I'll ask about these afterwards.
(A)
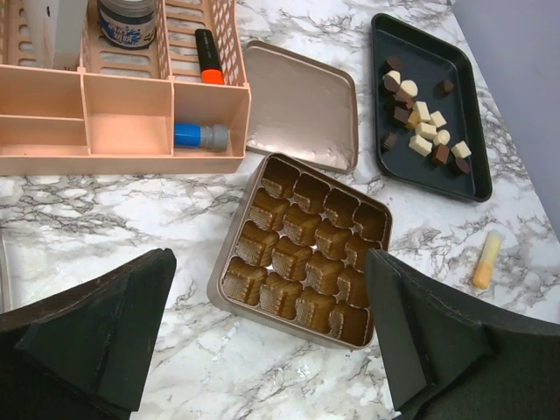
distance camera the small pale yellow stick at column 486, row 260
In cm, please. 54.3
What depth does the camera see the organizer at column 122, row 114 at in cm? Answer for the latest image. 37.9
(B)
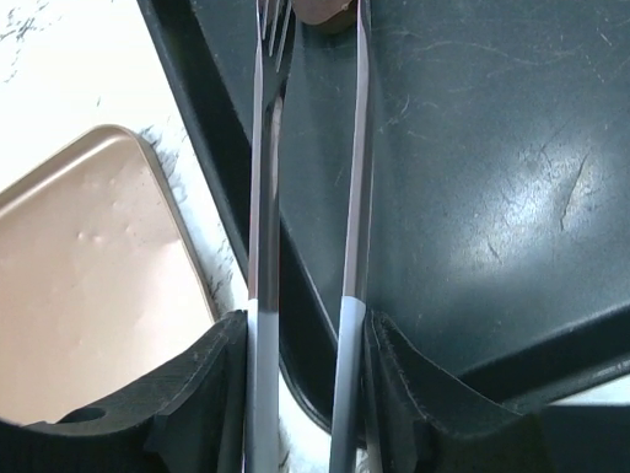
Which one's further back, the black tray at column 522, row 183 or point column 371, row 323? black tray at column 522, row 183
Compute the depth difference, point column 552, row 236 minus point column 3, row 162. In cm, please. -9.9
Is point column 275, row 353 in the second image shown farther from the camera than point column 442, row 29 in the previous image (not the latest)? No
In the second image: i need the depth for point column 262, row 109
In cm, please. 15.4
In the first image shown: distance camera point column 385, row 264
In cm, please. 12.2
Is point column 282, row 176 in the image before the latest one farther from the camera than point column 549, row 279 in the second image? Yes
